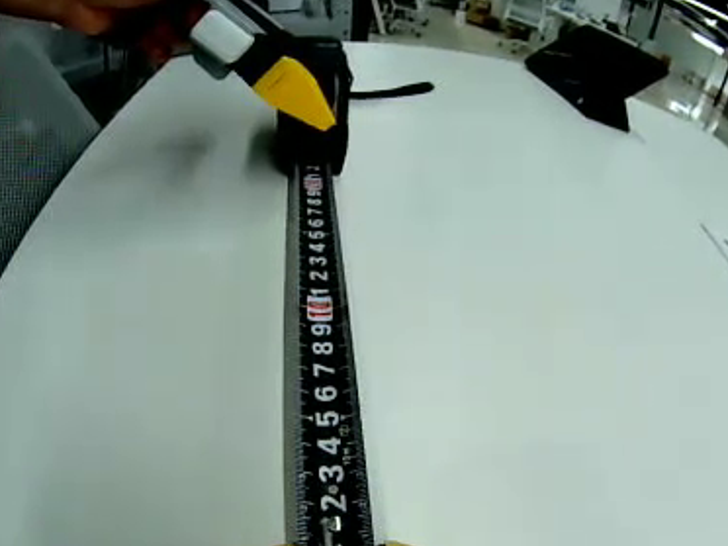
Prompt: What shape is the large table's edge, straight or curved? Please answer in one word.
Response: Curved

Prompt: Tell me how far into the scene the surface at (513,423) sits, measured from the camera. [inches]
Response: 5.9

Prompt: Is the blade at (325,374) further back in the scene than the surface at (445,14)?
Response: No.

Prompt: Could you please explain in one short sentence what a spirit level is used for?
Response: A spirit level is used to check whether a surface is perfectly horizontal or vertical.

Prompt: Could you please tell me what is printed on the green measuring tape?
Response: The tape is black, with numbers.

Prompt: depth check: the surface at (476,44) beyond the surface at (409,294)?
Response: Yes.

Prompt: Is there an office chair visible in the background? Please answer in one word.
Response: Yes

